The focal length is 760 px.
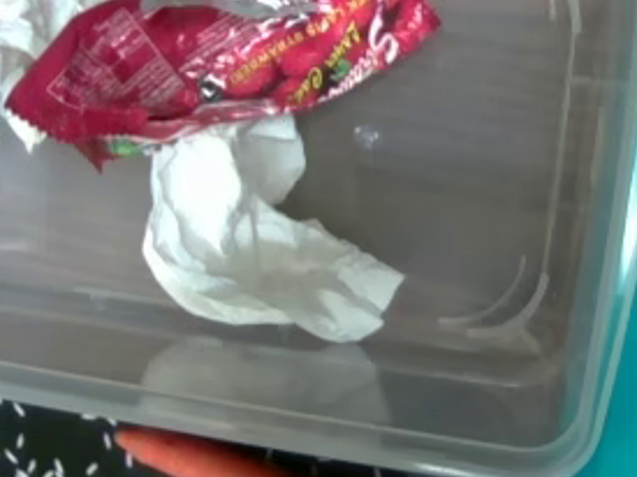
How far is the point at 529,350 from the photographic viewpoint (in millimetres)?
287

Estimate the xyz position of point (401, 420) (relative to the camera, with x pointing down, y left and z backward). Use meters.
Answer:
(0.054, -0.025, -0.221)

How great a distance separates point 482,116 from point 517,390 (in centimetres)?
10.7

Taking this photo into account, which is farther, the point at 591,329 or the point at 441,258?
the point at 441,258

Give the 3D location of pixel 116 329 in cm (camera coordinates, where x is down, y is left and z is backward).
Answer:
(3.9, 8.3, -33.5)

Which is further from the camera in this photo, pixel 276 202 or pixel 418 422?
pixel 276 202

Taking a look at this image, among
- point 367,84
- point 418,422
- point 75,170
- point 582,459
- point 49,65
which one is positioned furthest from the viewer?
point 75,170

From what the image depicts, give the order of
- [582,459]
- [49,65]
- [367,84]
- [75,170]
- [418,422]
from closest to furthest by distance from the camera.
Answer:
1. [582,459]
2. [418,422]
3. [49,65]
4. [367,84]
5. [75,170]

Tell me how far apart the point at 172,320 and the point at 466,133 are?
0.145 meters

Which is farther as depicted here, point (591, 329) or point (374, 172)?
point (374, 172)

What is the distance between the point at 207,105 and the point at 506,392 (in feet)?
0.494

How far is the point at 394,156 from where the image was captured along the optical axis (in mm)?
301

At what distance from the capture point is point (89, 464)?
353 millimetres

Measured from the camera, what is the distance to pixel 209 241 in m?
0.252

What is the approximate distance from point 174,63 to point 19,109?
0.051 metres

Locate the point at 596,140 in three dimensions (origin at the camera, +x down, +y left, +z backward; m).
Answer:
(-0.038, -0.106, -0.275)

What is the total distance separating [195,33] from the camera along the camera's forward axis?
0.893 feet

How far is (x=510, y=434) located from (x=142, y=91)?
6.42 inches

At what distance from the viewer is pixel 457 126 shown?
0.957ft

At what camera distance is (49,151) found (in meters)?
0.352

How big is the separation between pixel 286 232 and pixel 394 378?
74mm

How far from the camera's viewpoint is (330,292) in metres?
0.281

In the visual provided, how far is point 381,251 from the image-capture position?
305mm
